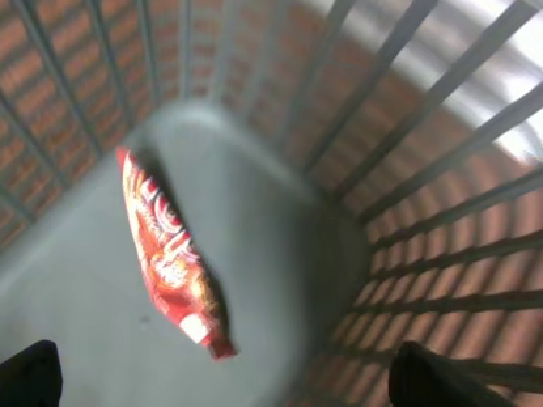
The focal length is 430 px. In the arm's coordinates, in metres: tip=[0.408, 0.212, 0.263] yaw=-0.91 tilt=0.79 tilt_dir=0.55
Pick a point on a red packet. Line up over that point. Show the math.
Red packet: at (178, 287)
Going straight down, the gripper lands at: (184, 360)
Offset right in the picture ≈ -0.007 m
Offset up in the picture ≈ 0.051 m
Picture right, in the arm's axes = (cos(yaw), sin(yaw)) = (cos(-0.91), sin(-0.91)) = (0.614, -0.790)
Picture up, in the arm's axes = (-sin(yaw), cos(yaw)) = (0.790, 0.614)
Move = offset right × picture right + offset up × picture up = -0.007 × (0.614, -0.790) + 0.051 × (0.790, 0.614) = (0.036, 0.037) m
Target = tip + move = (0.408, 0.212) + (0.036, 0.037) = (0.444, 0.249) m
Length of the move = √(0.036² + 0.037²) = 0.052 m
Lined up before the move (within 0.02 m)? 0.052 ≥ 0.02, so no
